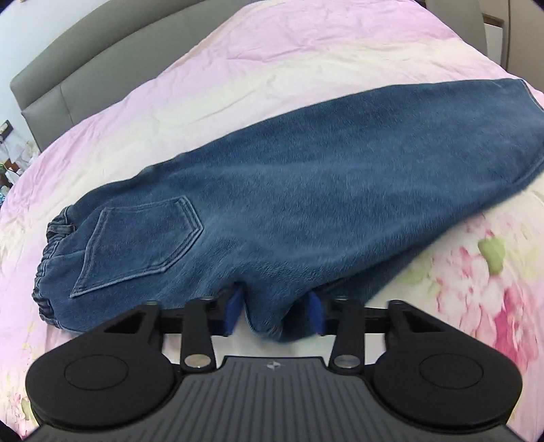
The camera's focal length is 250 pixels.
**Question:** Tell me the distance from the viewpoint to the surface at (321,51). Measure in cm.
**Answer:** Approximately 49.6 centimeters.

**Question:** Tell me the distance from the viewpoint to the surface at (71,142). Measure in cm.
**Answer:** Approximately 56.0 centimeters.

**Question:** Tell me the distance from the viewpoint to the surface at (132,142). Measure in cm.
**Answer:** Approximately 44.0 centimeters.

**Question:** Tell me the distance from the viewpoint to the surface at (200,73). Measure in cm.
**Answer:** Approximately 58.9 centimeters.

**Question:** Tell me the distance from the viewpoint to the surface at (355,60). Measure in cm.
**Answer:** Approximately 43.8 centimeters.

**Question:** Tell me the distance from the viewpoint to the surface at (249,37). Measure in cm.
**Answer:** Approximately 62.2 centimeters.

